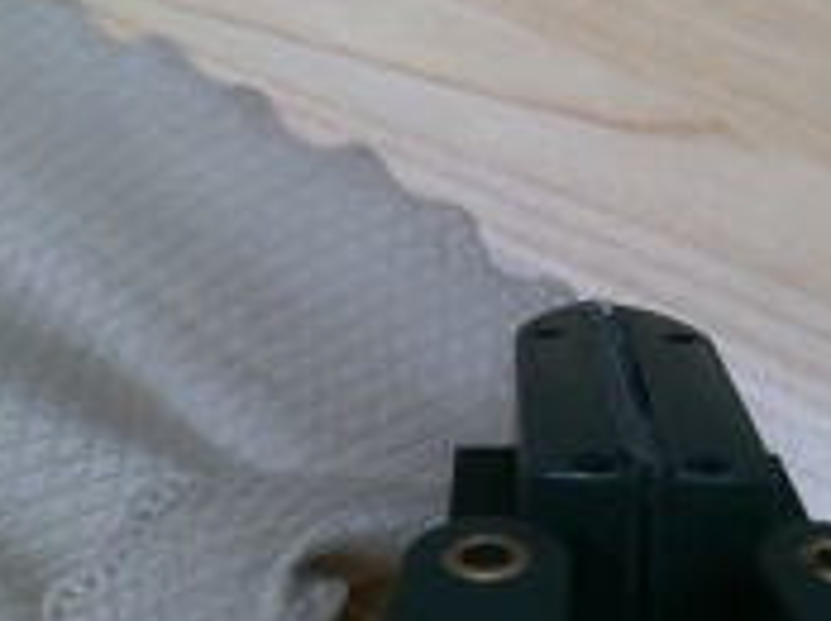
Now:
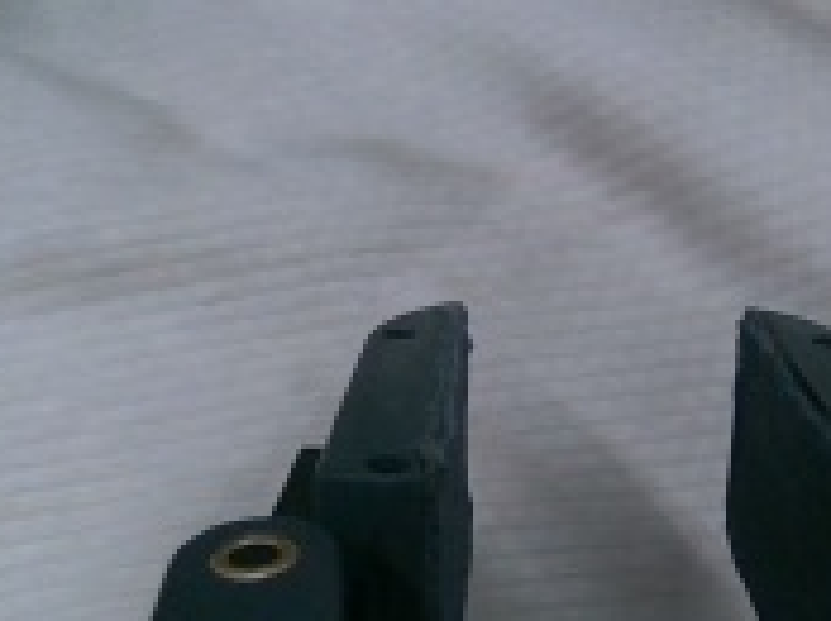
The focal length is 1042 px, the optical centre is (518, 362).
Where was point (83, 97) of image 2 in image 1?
out of view
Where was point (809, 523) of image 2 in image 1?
on the gripper
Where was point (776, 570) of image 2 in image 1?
on the gripper
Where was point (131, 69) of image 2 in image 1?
out of view
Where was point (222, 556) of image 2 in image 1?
on the gripper
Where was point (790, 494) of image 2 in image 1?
on the gripper
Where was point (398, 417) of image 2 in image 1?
on the gripper
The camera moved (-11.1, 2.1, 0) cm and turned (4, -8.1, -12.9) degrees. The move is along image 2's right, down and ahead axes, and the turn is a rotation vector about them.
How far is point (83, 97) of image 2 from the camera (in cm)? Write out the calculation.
Match in image 1: out of view, so can't triangulate
Depth: about 15.1 cm
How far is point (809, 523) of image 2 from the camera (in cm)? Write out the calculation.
Match in image 1: it moves with the camera, so can't triangulate
Depth: about 7.8 cm
